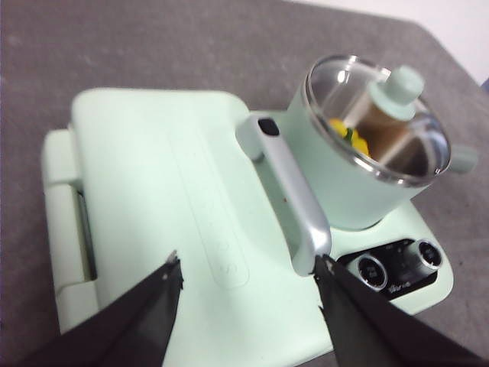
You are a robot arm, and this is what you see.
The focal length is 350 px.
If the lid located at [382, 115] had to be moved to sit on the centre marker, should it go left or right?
left
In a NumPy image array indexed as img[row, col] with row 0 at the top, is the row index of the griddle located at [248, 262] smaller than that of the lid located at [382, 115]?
no
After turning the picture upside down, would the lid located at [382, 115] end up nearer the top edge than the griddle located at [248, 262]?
no
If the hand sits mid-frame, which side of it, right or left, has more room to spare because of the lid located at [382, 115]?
left
